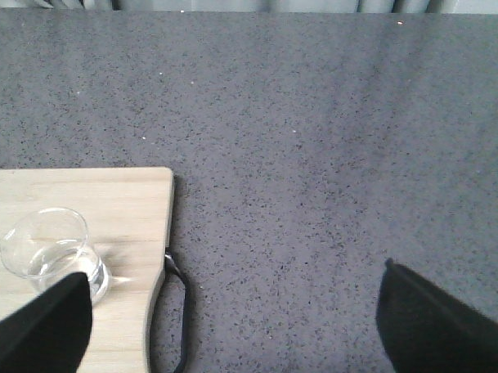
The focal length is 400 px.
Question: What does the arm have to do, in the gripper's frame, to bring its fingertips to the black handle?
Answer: left 3.6 cm; down 11.4 cm; forward 13.1 cm

